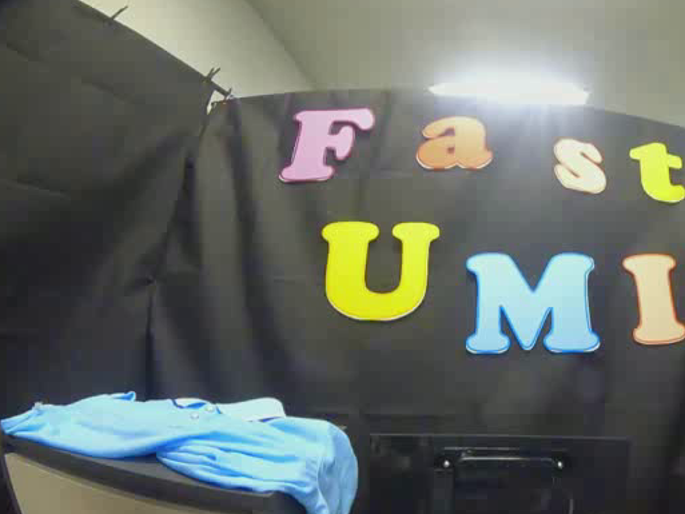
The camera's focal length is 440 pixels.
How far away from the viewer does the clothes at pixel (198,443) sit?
340 millimetres

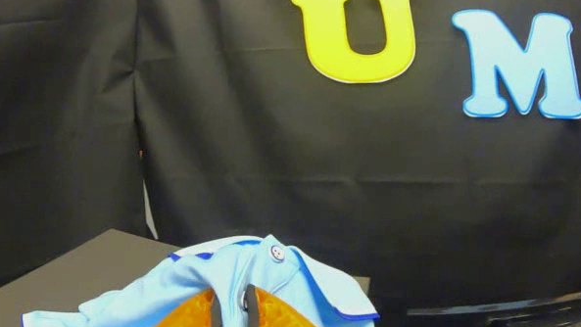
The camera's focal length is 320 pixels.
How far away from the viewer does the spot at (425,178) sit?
758 millimetres

